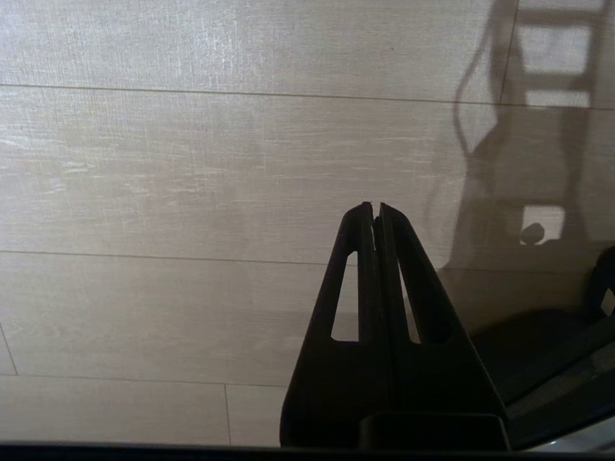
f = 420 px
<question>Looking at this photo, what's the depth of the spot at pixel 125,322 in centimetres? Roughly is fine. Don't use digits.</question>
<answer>Fifty-seven centimetres</answer>
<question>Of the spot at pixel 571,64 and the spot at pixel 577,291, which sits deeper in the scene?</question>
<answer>The spot at pixel 577,291</answer>
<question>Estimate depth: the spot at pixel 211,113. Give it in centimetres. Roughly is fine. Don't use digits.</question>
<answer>Forty-six centimetres</answer>
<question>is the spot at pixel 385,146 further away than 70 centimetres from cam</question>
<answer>No</answer>
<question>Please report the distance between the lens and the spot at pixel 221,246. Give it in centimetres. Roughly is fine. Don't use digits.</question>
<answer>Fifty-two centimetres</answer>
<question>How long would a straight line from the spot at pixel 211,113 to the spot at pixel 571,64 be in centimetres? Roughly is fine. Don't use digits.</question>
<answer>Thirty-eight centimetres</answer>
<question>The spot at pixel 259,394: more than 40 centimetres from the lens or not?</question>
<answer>Yes</answer>
